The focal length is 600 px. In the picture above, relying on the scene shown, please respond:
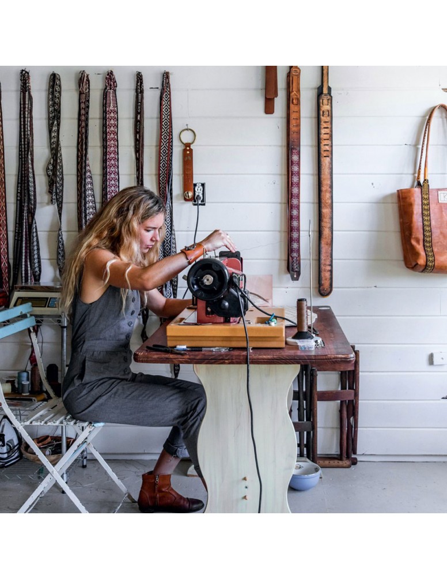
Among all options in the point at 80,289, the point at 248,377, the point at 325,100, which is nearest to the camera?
the point at 248,377

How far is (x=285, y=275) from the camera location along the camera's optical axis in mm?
3518

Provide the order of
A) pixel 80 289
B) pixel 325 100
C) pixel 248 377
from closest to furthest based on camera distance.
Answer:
pixel 248 377, pixel 80 289, pixel 325 100

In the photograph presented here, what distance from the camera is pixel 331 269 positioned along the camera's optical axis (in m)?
3.46

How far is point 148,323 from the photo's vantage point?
11.8ft

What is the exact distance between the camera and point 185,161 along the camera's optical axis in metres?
3.46

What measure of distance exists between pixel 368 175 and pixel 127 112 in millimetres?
1451

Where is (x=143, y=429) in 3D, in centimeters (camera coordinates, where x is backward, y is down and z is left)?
(-362, 85, 48)

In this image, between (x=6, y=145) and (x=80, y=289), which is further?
(x=6, y=145)

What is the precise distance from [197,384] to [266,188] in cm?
127

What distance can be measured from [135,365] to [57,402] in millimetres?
680

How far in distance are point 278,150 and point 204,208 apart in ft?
1.79

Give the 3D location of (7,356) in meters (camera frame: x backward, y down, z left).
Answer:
(-3.66, 0.41, 1.32)

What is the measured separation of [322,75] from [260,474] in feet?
7.24

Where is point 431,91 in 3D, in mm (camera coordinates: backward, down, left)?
(-3402, -1126, -1185)

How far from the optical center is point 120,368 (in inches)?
109

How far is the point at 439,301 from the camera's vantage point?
3498 millimetres

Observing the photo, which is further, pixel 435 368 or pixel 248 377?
pixel 435 368

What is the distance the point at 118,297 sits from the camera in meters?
2.74

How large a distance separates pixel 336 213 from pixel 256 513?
178cm

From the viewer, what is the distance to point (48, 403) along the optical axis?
117 inches

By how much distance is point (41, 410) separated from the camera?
2861 millimetres

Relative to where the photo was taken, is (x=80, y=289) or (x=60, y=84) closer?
(x=80, y=289)
